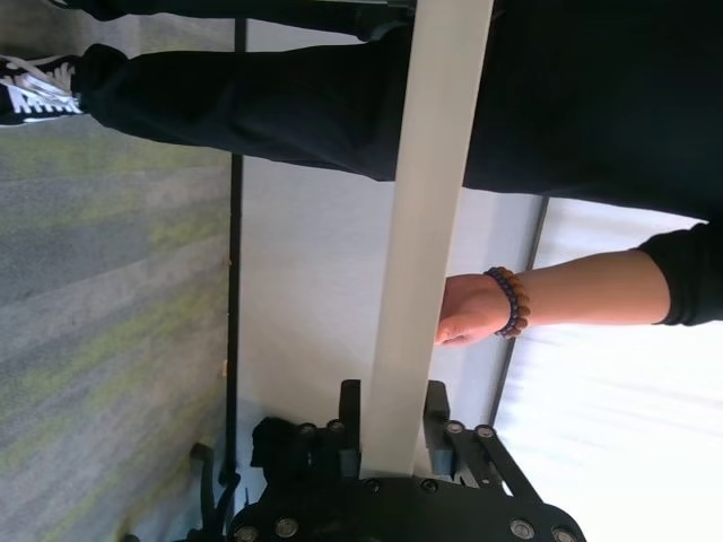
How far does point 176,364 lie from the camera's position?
139.1 cm

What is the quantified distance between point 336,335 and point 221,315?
42.1 cm

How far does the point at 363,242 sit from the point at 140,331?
0.702m

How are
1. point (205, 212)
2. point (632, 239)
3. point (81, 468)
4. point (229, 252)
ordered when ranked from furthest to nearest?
1. point (229, 252)
2. point (205, 212)
3. point (632, 239)
4. point (81, 468)

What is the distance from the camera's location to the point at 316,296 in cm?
154.5

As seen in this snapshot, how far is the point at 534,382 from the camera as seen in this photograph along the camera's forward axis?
1401 mm

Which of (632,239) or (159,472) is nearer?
(632,239)

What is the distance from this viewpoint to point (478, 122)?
53.4 cm

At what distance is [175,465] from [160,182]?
0.949 m

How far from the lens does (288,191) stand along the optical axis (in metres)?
1.470

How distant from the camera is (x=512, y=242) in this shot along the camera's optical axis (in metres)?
1.332

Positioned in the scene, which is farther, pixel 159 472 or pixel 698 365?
pixel 159 472

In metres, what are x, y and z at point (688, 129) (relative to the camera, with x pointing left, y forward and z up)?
(-0.338, 0.456, 0.149)

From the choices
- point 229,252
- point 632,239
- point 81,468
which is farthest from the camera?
point 229,252

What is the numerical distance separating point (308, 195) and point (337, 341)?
1.685 ft

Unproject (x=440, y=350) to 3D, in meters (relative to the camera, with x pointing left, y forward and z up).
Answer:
(-0.262, 1.490, -0.258)

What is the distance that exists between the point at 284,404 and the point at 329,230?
0.716 meters

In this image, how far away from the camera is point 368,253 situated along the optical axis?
145.2 centimetres

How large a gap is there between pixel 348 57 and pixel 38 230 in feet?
2.276

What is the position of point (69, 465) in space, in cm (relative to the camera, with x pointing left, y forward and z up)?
(69.2, 104.5, -45.6)

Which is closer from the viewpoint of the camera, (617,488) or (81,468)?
(81,468)

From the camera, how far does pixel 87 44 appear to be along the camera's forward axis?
0.891 metres

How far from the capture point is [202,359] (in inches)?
60.43
